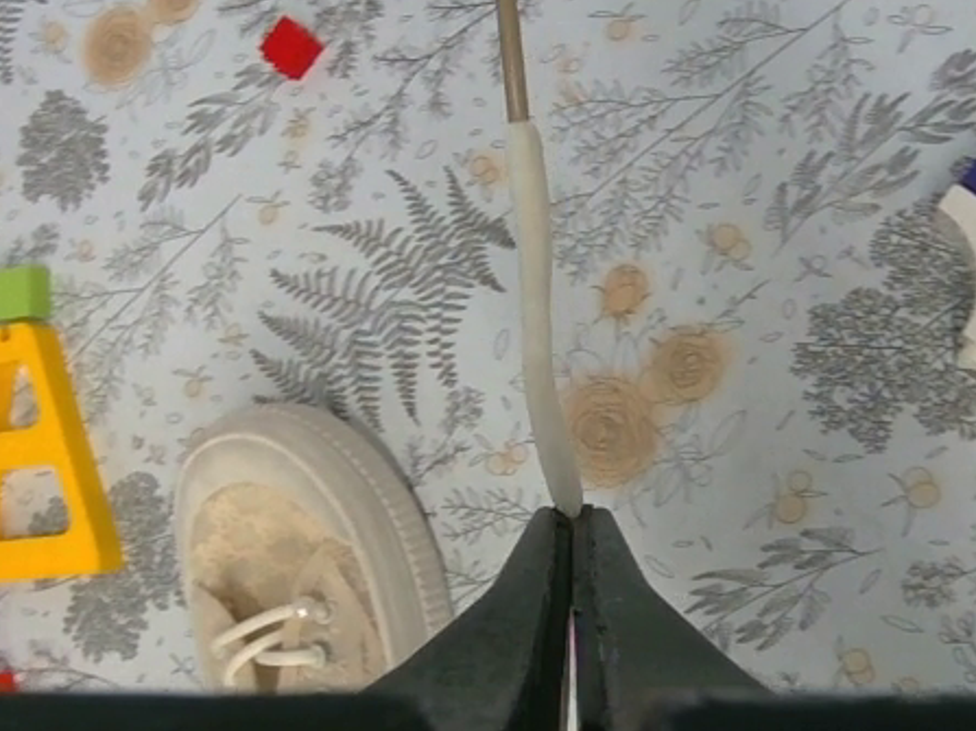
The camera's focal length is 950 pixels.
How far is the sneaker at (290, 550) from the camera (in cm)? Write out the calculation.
Real size ~ 9.9 cm
Edge pixels: (184, 575), (425, 520)
Size in pixels = sqrt((425 - 184)**2 + (575 - 520)**2) = 247 px
Distance = focal length * real size / size in pixels = 950 * 9.9 / 247 = 38.1 cm
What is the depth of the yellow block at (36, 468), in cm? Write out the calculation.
Real size ~ 12.3 cm
Edge pixels: (36, 324), (36, 579)
Size in pixels = 579 - 324 = 255 px
Distance = focal length * real size / size in pixels = 950 * 12.3 / 255 = 45.8 cm
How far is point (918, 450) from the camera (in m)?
0.342
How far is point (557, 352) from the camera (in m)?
0.385
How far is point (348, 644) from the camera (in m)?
0.354
